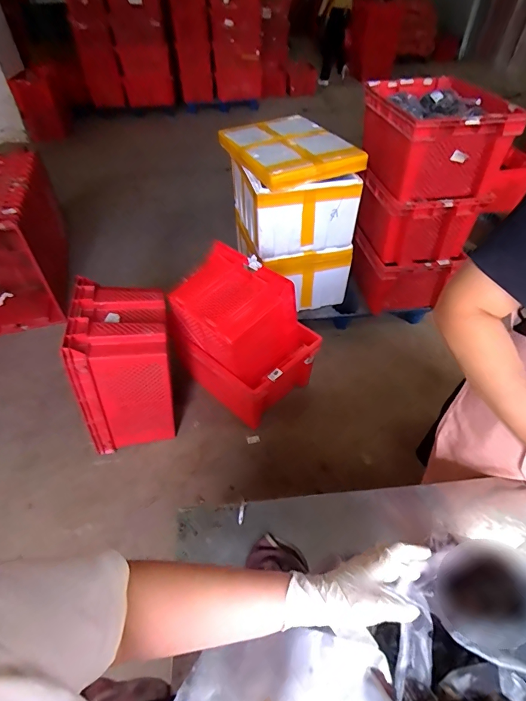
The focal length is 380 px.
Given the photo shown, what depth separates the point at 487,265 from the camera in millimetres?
510

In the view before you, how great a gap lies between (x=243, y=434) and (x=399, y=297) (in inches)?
36.89

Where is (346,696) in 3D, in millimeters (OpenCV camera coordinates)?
(90, 374, 414)

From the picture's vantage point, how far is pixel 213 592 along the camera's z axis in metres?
0.38

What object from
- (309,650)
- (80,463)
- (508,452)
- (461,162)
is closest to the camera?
(309,650)

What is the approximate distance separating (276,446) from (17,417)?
1.05 metres

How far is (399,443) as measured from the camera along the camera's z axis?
1439 millimetres

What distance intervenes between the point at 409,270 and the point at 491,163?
1.543ft

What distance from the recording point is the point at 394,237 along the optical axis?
4.920ft

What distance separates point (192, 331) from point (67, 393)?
684 millimetres

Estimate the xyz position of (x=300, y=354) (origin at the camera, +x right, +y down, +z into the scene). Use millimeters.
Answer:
(144, 15, 1449)

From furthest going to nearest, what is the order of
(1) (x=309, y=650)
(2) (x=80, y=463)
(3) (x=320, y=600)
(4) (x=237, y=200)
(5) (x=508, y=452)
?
(4) (x=237, y=200), (2) (x=80, y=463), (5) (x=508, y=452), (1) (x=309, y=650), (3) (x=320, y=600)

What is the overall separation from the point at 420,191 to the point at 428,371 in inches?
27.69

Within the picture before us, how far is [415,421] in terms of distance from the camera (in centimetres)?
147.3

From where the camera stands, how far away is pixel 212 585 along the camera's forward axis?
0.38m

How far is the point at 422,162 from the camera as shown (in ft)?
4.34

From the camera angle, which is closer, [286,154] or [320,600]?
[320,600]

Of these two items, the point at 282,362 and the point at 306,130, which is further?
the point at 306,130

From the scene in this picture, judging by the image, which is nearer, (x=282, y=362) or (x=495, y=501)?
(x=495, y=501)

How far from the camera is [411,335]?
5.793ft

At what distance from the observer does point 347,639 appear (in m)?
0.45

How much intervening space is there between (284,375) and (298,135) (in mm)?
1015

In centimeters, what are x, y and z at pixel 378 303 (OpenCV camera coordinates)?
(52.9, -21.7, 175.2)
